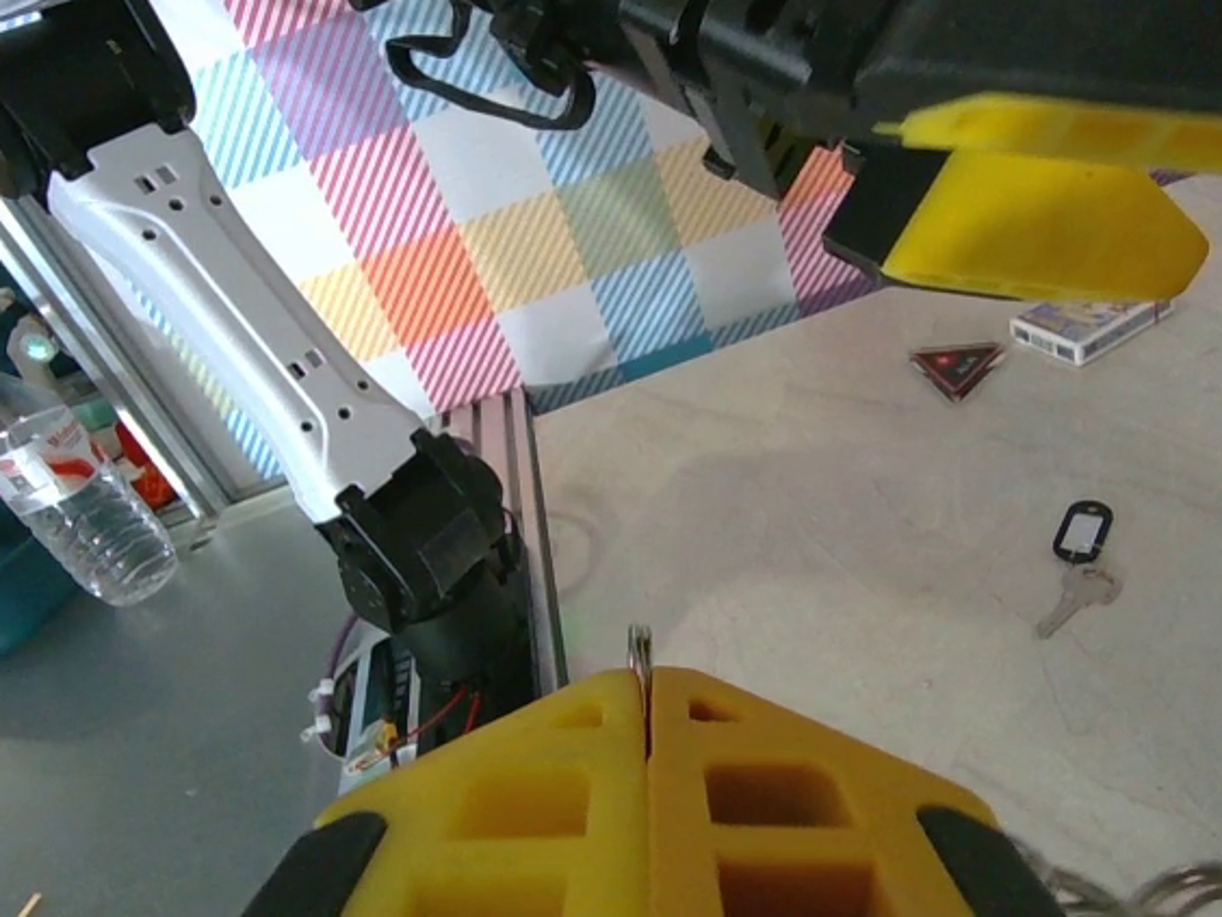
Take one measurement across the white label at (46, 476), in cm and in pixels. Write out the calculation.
Real span ≈ 4.9 cm
Edges: (26, 443), (62, 502)
Span in pixels = √((62 - 26)² + (502 - 443)²) = 69 px
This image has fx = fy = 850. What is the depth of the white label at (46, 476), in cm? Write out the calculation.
Distance from the camera = focal length · real span / span in pixels = 850 · 4.9 / 69 = 60.4 cm
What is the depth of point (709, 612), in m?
0.488
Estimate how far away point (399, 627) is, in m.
0.438
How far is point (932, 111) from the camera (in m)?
0.095
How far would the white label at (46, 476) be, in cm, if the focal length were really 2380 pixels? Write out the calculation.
Distance from the camera = focal length · real span / span in pixels = 2380 · 4.9 / 69 = 169.0 cm
